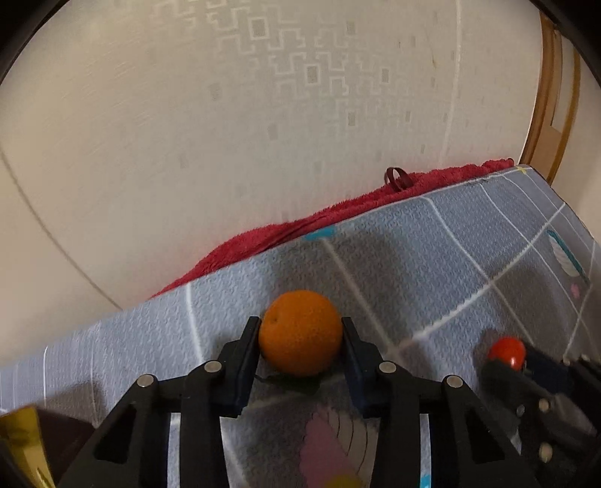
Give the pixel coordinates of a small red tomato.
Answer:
(507,351)

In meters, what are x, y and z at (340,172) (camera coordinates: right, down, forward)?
(0.034, -0.072, 0.174)

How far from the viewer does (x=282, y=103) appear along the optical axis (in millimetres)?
117

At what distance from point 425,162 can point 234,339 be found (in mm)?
239

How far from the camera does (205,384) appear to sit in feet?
0.224

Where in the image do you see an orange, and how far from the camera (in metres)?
(301, 332), 0.094 metres

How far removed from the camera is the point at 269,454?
0.085m

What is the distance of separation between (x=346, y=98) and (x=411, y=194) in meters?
0.110

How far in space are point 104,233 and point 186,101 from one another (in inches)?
4.30

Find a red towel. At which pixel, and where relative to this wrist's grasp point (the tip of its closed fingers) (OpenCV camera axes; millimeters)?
[338, 210], offset (35, -79, 64)

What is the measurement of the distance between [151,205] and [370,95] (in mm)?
173

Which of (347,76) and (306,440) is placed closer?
(306,440)

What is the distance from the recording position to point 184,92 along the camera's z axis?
3.52 inches

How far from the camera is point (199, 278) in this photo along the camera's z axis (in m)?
0.155

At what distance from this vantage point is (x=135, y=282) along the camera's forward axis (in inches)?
6.57

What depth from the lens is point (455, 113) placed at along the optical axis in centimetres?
16.2

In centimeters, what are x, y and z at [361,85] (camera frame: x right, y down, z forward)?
(4.4, -12.3, 12.2)

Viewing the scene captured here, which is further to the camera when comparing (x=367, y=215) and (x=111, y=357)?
(x=367, y=215)

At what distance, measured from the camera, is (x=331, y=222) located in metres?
0.183

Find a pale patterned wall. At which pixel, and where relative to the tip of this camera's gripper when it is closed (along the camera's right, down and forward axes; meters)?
[225, 113], offset (-0.042, -0.121, -0.021)

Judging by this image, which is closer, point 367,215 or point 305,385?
point 305,385
